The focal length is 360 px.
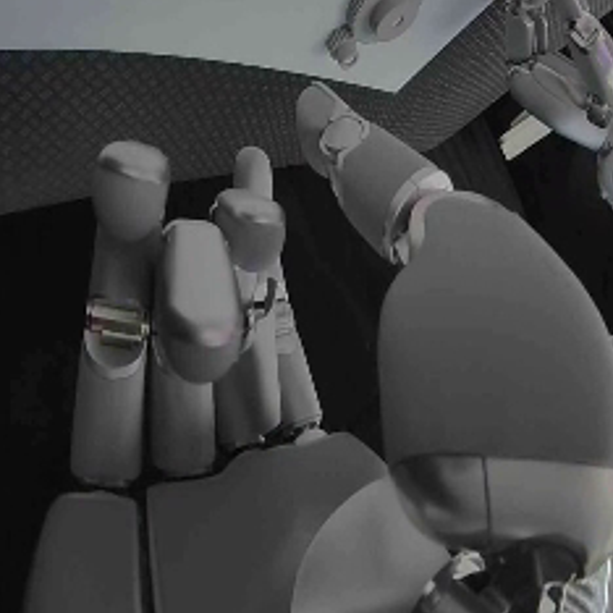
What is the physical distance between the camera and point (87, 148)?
0.642ft

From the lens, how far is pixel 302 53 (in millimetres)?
223

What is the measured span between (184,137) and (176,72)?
0.066m

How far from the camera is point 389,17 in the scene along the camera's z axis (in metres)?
0.192

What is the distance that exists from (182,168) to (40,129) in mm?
136

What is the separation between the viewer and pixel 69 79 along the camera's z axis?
144 mm

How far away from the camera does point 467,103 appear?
1.743ft

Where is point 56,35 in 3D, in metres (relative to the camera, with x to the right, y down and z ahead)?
(-0.115, -0.092, 0.115)

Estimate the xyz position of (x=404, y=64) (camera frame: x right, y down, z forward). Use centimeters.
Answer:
(9.9, -19.3, 30.9)

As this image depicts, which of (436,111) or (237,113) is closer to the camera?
(237,113)

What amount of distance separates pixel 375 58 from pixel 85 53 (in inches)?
9.39

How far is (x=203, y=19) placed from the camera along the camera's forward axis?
15.5 cm

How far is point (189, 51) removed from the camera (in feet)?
0.563

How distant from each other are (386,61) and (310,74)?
3.48 inches

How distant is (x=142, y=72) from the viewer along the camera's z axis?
16.9 centimetres

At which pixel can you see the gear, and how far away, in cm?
[383,6], 18.6 cm
